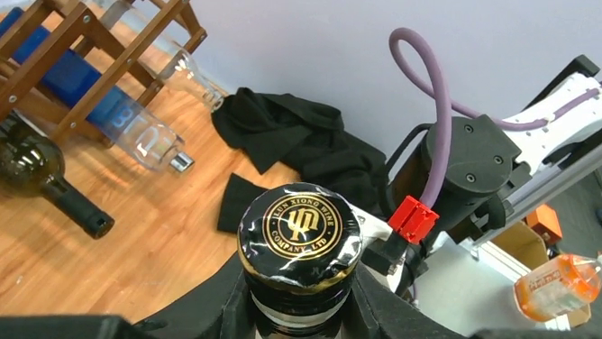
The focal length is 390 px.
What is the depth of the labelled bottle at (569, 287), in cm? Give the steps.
Physical span ≈ 10.4 cm
Opposite edges: (555, 258), (579, 307)
Apparent span = sqrt((579 - 555)^2 + (307 - 258)^2) = 55 px
Depth = focal length * physical span / apparent span = 390 * 10.4 / 55 = 73.7 cm
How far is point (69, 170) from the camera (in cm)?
53.0
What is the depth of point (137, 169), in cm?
58.7
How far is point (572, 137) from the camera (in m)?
0.378
